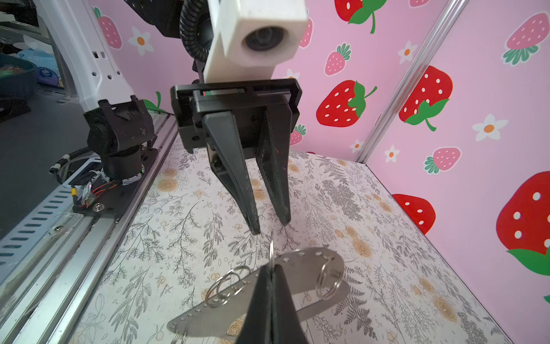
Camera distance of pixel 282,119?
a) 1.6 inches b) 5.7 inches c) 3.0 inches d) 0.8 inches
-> b
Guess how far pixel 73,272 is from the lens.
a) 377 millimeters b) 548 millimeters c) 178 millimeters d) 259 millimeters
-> d
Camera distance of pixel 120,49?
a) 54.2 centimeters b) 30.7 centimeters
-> a
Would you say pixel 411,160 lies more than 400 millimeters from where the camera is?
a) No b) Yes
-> b
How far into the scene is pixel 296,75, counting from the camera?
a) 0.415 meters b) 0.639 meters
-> b
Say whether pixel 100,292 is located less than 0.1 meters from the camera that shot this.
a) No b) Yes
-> a
